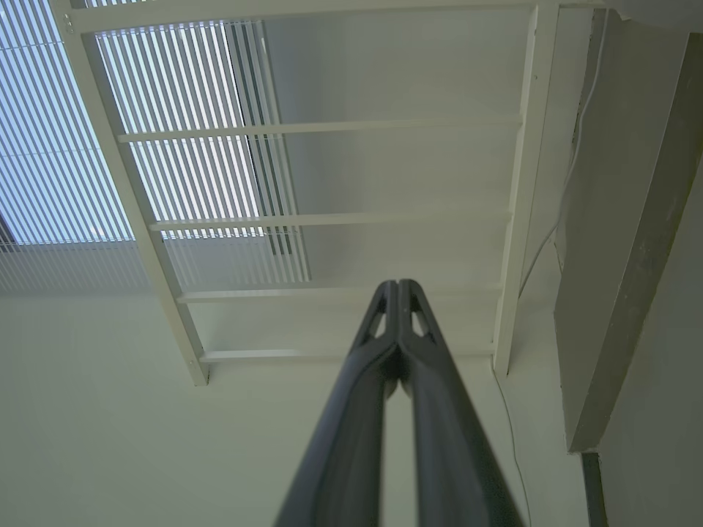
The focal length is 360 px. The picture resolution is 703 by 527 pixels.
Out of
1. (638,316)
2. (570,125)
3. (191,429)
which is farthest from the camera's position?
(191,429)

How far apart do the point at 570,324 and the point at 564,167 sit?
405 mm

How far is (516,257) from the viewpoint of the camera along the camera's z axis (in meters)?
0.769

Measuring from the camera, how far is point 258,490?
0.934m

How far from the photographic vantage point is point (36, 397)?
1127 mm

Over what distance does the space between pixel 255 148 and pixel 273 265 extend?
0.369 meters

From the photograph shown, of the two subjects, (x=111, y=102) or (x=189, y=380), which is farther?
(x=189, y=380)

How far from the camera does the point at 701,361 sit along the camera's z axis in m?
0.527

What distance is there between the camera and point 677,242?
56.8 cm

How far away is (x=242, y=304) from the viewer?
108.8 cm

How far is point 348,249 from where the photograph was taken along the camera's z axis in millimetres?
1070

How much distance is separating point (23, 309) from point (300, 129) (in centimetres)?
119.8

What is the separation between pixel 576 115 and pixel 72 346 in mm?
1575

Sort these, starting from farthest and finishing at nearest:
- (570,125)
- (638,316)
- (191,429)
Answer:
(191,429) > (570,125) > (638,316)

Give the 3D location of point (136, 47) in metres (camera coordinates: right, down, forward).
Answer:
(-0.452, -0.455, 0.781)

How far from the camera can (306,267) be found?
1.104m

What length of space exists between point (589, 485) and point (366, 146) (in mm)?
1046

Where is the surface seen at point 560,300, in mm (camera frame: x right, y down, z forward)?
(556, 100, 899)

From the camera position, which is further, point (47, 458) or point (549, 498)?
point (47, 458)

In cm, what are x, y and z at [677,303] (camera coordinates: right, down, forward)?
(58.5, 7.2, 57.9)

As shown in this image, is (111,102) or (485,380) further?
(485,380)

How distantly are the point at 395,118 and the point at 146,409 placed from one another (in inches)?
41.54

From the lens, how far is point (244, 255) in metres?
1.141
